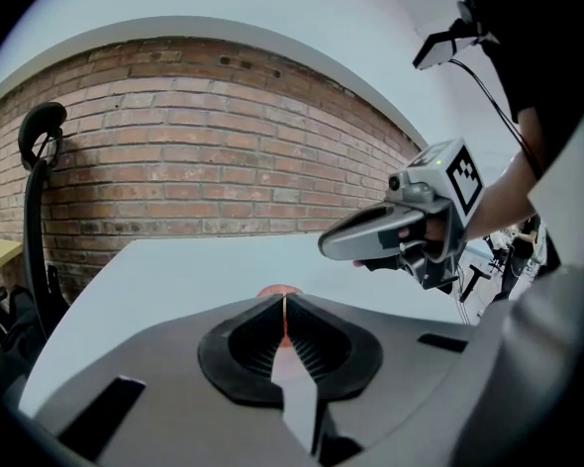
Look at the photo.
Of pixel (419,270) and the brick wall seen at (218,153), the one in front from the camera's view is pixel (419,270).
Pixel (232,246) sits 45.1 cm from the camera.
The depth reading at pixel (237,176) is 46.1 cm.
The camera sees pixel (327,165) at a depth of 60.8 cm.
